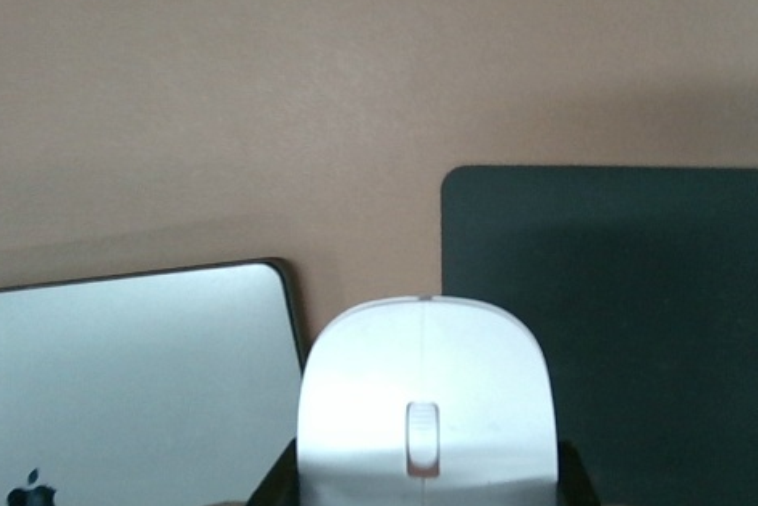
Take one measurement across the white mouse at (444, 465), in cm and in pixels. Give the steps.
Actual size ≈ 5.5 cm
Endpoints: (299, 465), (556, 465)
Apparent size = 556 - 299 = 257 px
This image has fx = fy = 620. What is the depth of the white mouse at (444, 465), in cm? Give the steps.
Depth = focal length * actual size / apparent size = 620 * 5.5 / 257 = 13.3 cm
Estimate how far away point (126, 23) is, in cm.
26.4
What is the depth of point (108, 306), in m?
0.283
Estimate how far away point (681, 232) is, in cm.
26.5
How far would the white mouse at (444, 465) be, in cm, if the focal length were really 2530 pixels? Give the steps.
Depth = focal length * actual size / apparent size = 2530 * 5.5 / 257 = 54.1 cm
